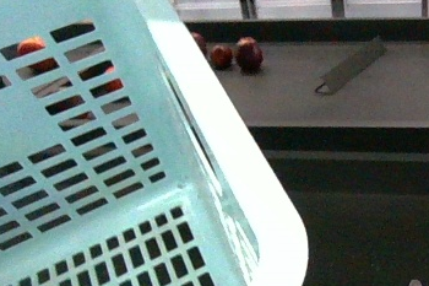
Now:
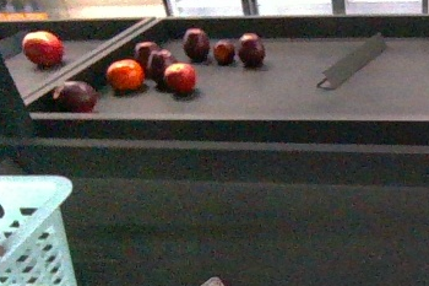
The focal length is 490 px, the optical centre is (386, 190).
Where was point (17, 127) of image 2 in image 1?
hidden
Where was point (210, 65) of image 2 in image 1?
hidden
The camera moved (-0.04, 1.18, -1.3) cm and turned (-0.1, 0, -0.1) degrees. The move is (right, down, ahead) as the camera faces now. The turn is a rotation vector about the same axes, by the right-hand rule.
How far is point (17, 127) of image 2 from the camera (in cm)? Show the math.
Same point in image 1: hidden, so can't triangulate
Estimated depth ≈ 95.4 cm
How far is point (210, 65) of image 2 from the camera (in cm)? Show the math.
Same point in image 1: hidden, so can't triangulate
Estimated depth ≈ 138.8 cm
